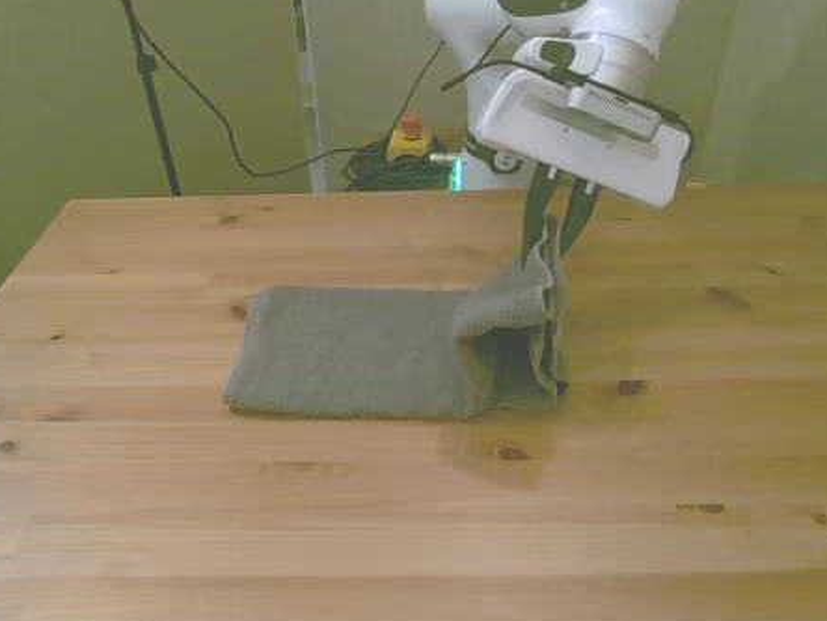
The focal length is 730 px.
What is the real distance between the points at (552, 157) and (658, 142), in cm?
10.6
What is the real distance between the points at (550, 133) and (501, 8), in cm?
14.3
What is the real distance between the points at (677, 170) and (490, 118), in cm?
18.6
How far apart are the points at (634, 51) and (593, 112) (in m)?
0.064
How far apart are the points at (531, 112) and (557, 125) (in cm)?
2.7
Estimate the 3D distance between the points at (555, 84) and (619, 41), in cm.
6.7
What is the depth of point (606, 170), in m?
0.685
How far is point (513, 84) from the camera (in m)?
0.667
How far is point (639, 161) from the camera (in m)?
0.689
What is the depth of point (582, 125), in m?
0.684
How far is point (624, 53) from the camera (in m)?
0.658
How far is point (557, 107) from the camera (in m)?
0.681
